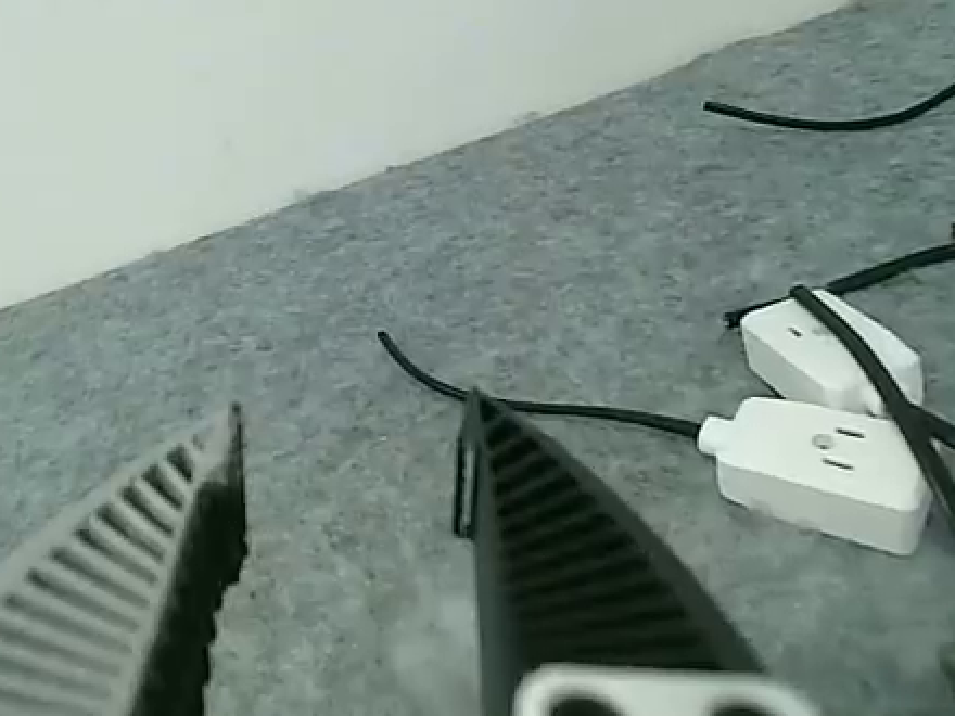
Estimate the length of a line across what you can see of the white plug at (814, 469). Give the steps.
Actual span ≈ 3.3 cm
Edges: (798, 526), (831, 411)
Span in the image = sqrt((831 - 798)^2 + (526 - 411)^2) = 120 px
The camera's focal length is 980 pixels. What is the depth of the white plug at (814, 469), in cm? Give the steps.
Distance = focal length * actual span / span in the image = 980 * 3.3 / 120 = 26.9 cm
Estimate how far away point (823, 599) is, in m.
0.24
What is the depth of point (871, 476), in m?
0.25
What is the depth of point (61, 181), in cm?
45.1
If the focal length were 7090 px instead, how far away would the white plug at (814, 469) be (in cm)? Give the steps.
Distance = focal length * actual span / span in the image = 7090 * 3.3 / 120 = 195.0 cm
